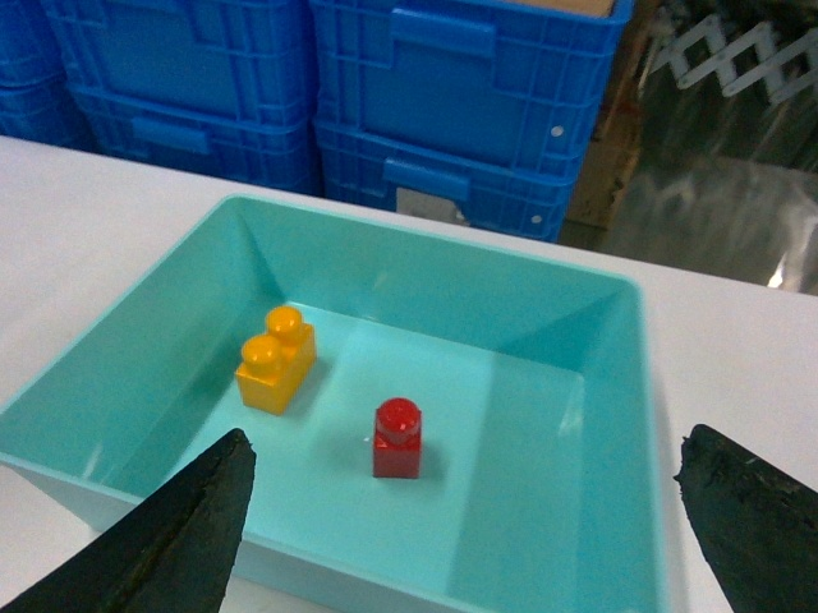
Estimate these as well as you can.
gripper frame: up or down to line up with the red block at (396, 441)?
Down
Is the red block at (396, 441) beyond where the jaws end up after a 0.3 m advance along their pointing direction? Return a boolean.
False
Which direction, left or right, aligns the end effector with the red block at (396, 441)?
Left!
